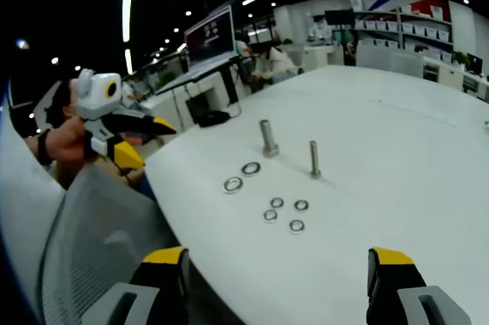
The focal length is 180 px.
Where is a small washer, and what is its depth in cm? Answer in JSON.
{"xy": [233, 184], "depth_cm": 30.0}
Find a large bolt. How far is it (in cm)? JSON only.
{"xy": [271, 150], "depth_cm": 33.2}
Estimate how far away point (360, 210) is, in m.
0.206
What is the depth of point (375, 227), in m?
0.183
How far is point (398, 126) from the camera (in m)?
0.332
